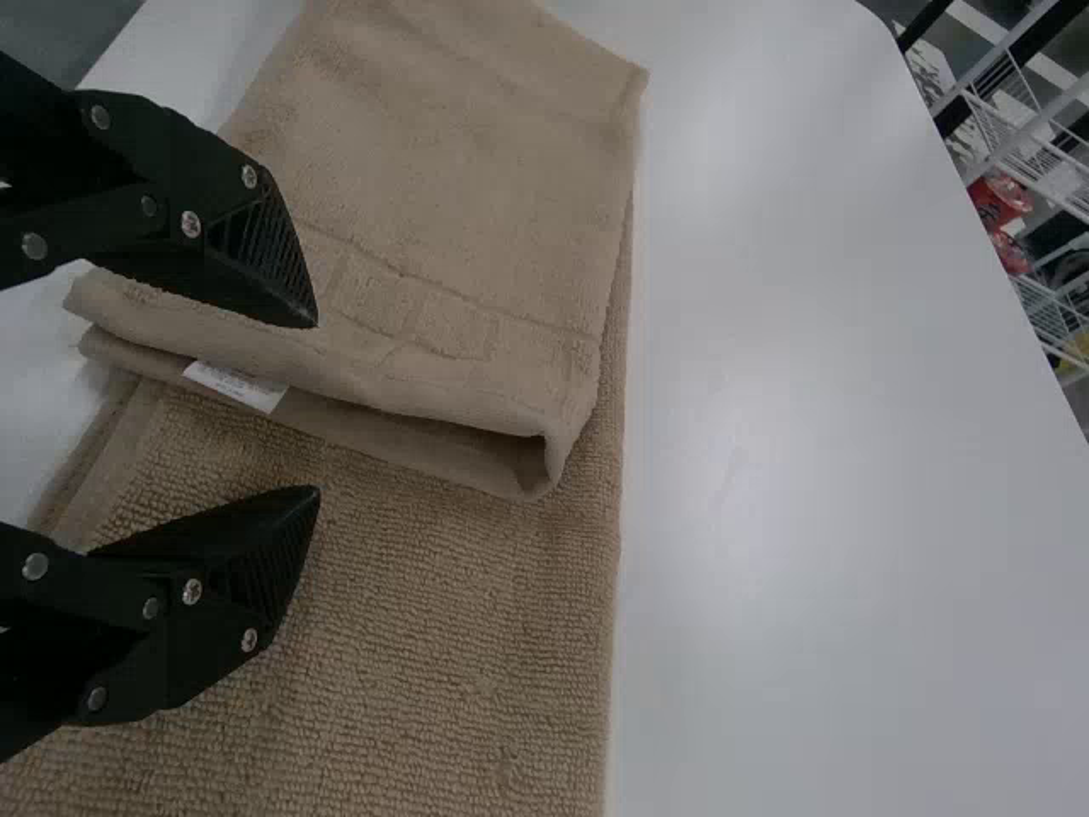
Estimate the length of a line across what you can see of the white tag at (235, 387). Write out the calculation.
Real size: about 2.8 cm
Opposite edges: (185, 372), (279, 400)
Apparent size = sqrt((279 - 185)^2 + (400 - 372)^2) = 98 px
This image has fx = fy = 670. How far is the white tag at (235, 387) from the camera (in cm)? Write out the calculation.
Depth = focal length * real size / apparent size = 670 * 2.8 / 98 = 19.1 cm
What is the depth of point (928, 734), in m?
0.27
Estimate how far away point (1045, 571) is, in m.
0.35
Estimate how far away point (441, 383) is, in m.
0.23
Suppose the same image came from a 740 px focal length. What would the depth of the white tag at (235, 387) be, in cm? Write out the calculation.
Depth = focal length * real size / apparent size = 740 * 2.8 / 98 = 21.1 cm
